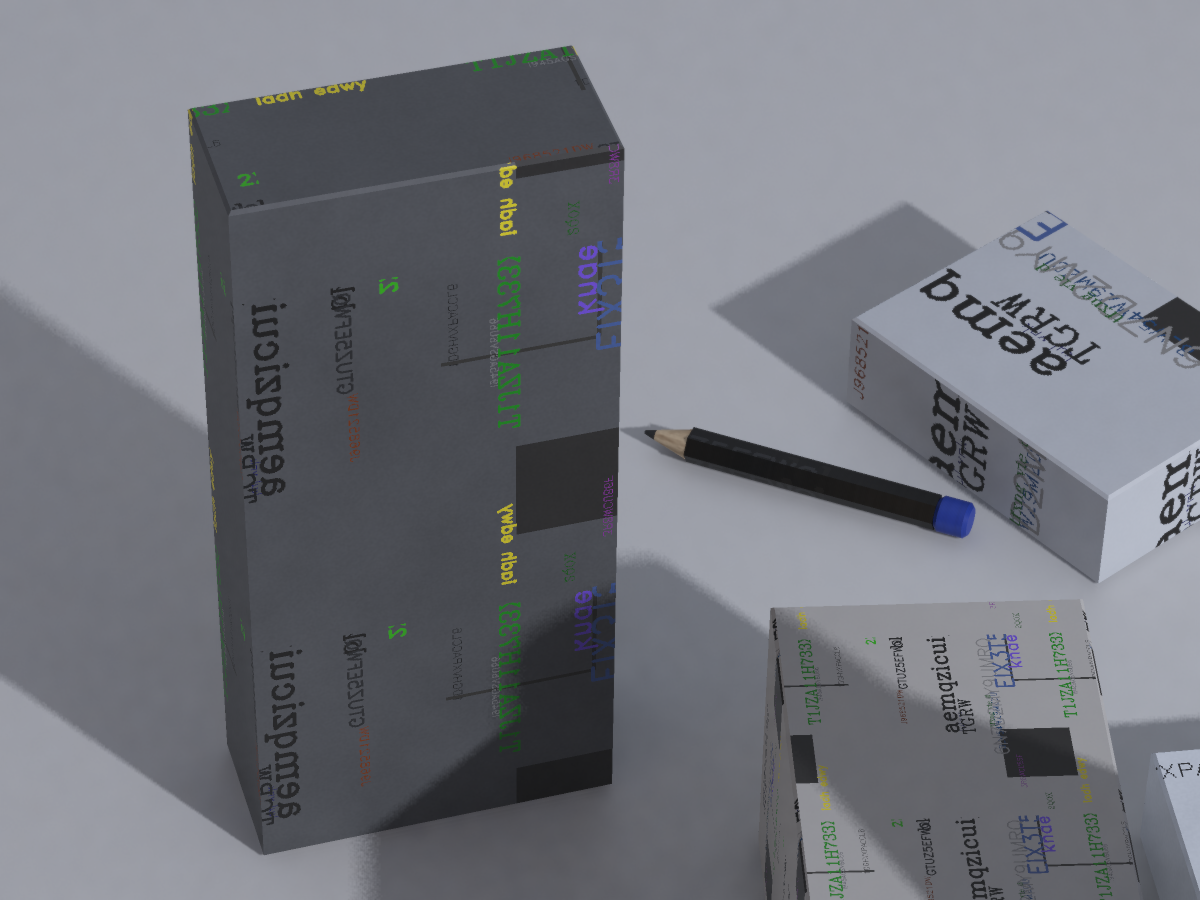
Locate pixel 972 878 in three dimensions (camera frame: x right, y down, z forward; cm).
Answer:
(7.5, 8.7, 87.9)

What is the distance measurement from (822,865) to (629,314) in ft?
0.915

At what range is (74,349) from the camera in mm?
1117

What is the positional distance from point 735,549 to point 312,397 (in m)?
0.192

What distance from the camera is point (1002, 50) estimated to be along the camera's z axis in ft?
4.006

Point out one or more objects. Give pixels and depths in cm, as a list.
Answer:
- pencil [820,480]: 107.1 cm

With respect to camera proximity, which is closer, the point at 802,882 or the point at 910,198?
the point at 802,882

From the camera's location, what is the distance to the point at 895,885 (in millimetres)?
878

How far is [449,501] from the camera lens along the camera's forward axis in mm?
928

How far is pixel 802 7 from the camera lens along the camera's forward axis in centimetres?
123.6

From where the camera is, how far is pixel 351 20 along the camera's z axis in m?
1.228

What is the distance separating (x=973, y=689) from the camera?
3.021 feet

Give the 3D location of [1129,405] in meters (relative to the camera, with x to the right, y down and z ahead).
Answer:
(0.130, -0.011, 1.061)

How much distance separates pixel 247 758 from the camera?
97.9cm

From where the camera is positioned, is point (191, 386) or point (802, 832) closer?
point (802, 832)

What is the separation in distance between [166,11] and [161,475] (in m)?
0.199

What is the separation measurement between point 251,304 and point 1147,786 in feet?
0.796

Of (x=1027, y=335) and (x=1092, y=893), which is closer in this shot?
(x=1092, y=893)
